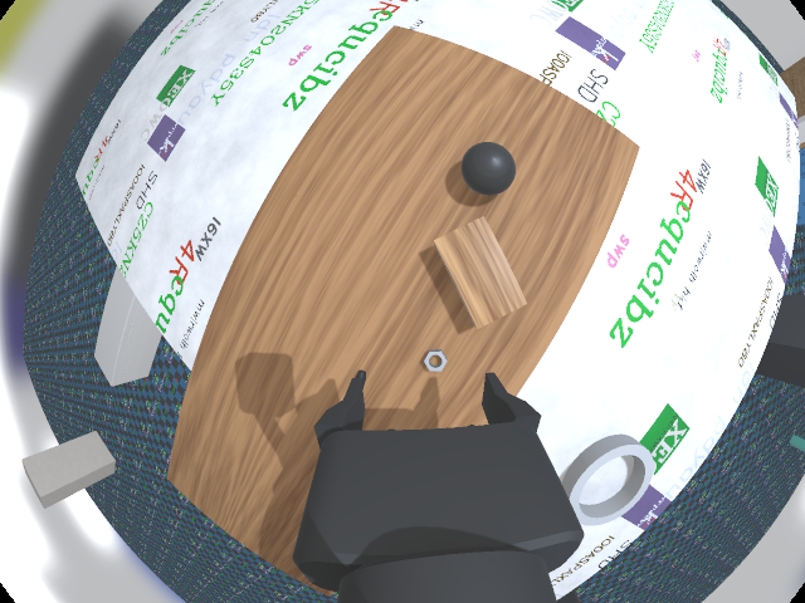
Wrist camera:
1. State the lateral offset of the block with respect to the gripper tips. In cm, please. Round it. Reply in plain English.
Lining my fingers up with the block takes a sideways move of 4 cm to the right.
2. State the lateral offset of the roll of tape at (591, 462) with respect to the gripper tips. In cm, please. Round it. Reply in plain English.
Lining my fingers up with the roll of tape takes a sideways move of 16 cm to the right.
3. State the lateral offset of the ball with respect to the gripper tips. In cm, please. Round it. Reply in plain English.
Lining my fingers up with the ball takes a sideways move of 5 cm to the right.
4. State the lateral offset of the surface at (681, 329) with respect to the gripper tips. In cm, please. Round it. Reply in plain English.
Lining my fingers up with the surface at (681, 329) takes a sideways move of 26 cm to the right.
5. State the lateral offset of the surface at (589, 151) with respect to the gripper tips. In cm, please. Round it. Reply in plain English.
Lining my fingers up with the surface at (589, 151) takes a sideways move of 16 cm to the right.
